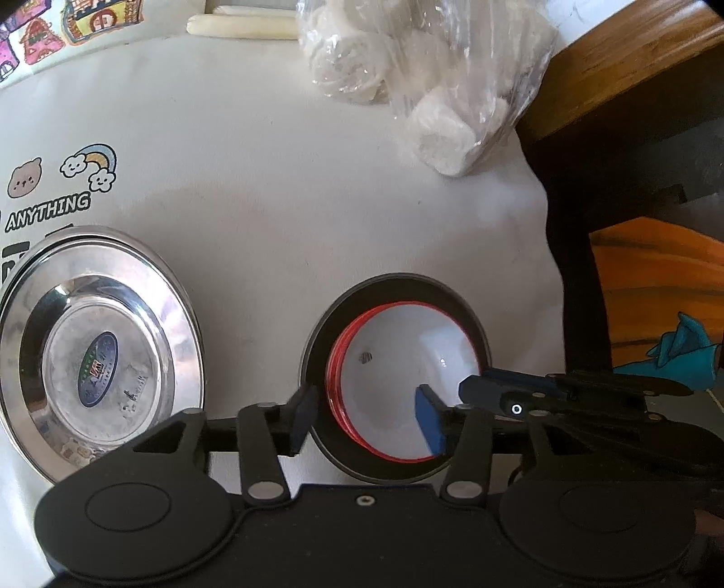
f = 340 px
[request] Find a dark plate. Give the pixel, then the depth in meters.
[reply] 316,357, 0.180 m
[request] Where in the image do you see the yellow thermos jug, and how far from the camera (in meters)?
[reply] Not in the image.
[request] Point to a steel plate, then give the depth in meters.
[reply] 94,353, 0.163 m
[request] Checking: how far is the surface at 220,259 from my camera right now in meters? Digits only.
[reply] 0.210
